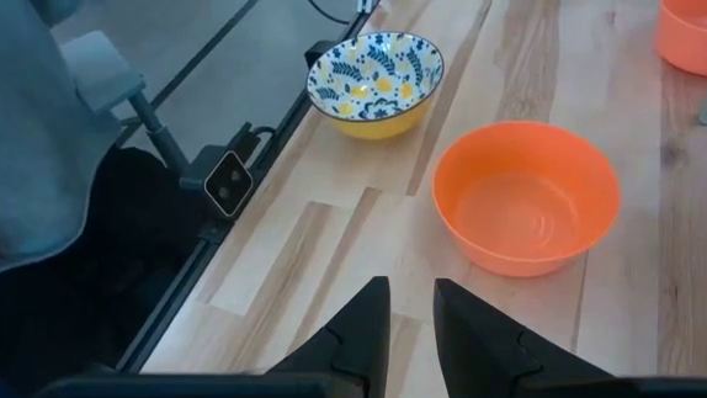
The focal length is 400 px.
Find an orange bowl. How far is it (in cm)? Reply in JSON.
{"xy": [526, 195], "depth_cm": 30.8}
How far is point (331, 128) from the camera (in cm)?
39.2
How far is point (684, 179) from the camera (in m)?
0.299
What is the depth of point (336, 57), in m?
0.375
